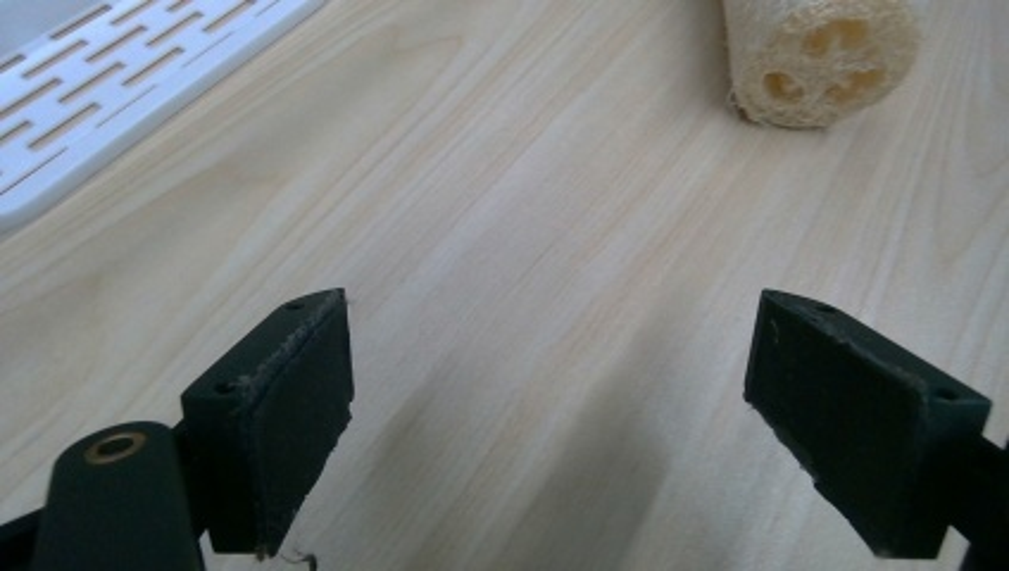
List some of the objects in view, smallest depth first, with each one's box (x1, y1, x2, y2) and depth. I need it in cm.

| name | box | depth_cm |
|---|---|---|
| beige loofah sponge | [723, 0, 923, 128] | 14.6 |
| white plastic basket | [0, 0, 324, 233] | 15.9 |

